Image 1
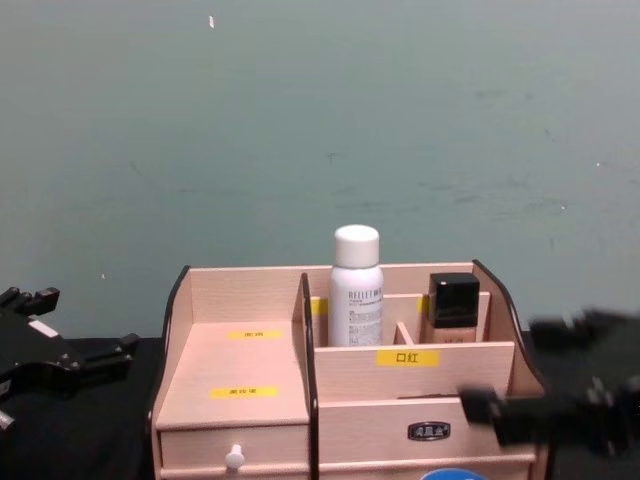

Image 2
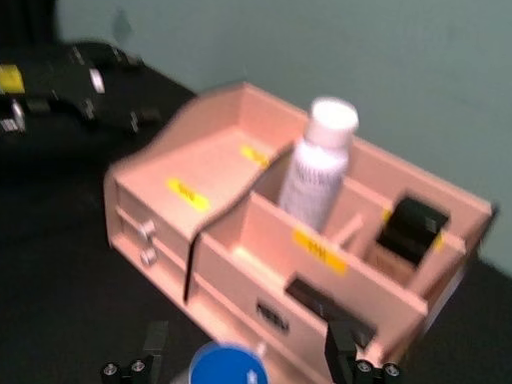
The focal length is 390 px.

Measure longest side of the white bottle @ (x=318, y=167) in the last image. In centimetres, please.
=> 9.8
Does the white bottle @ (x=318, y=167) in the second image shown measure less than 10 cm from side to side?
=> Yes.
